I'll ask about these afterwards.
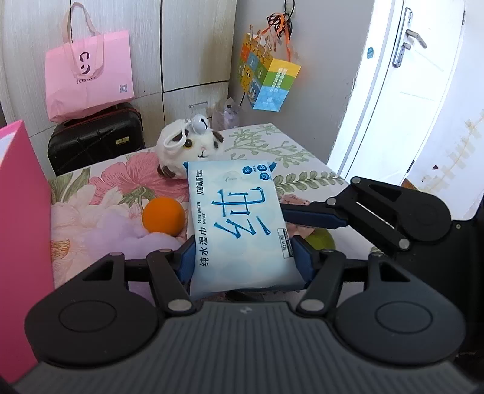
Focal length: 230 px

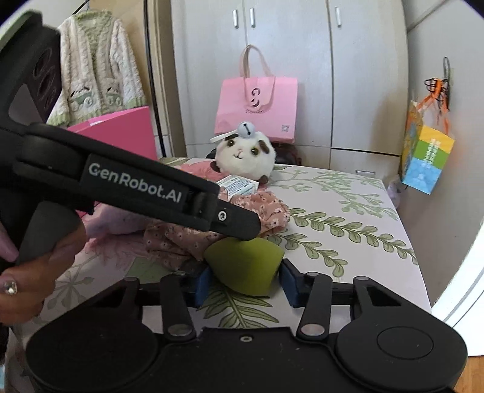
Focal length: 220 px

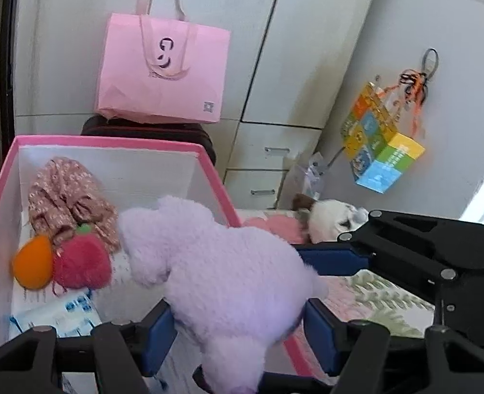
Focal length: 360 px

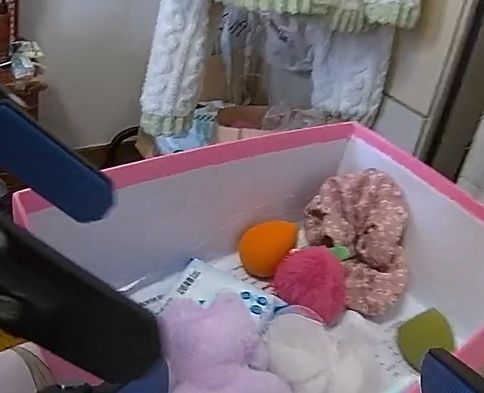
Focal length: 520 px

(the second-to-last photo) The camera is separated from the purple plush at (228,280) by fourteen centimetres.
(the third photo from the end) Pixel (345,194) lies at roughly twenty-six centimetres from the camera.
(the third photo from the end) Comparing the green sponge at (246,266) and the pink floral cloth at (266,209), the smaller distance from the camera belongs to the green sponge.
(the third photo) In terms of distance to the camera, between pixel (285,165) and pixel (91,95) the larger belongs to pixel (285,165).
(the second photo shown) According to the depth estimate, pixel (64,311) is thirteen centimetres from the camera.
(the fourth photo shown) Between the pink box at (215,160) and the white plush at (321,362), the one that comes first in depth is the white plush.
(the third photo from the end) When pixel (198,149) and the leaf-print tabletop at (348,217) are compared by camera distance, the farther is pixel (198,149).
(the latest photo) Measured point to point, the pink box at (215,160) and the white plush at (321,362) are fifteen centimetres apart.
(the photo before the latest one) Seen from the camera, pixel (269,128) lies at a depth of one hundred twenty-one centimetres.
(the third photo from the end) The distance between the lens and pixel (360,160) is eighty-nine centimetres.
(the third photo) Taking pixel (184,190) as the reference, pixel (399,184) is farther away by fifty-five centimetres.
